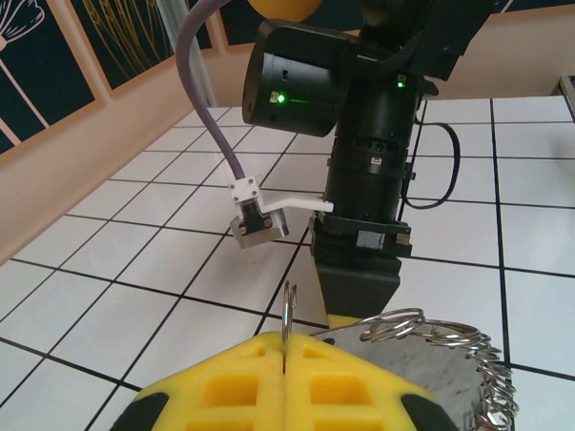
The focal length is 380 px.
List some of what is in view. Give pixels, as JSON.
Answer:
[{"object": "keyring", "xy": [425, 330]}]

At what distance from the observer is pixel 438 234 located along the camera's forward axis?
1.312 ft

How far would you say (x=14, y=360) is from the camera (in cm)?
36.8

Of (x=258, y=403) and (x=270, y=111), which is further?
(x=270, y=111)

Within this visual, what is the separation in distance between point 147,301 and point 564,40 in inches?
28.90

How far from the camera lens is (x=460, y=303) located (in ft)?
1.078

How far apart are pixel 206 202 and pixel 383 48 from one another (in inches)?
13.87

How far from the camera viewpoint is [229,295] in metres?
0.386

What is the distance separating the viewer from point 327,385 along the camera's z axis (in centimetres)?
7.3

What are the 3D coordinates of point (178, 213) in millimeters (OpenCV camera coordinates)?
(-152, -3, 525)

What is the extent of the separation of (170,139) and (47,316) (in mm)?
425

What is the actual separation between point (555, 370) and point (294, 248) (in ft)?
0.820

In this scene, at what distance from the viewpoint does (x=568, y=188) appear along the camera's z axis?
0.418 m

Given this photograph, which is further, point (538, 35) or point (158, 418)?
point (538, 35)

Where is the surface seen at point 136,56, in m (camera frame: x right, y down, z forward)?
(-0.302, -0.318, 0.743)

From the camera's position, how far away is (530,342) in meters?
0.290

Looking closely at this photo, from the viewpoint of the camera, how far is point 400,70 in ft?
0.778

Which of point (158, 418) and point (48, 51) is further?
point (48, 51)
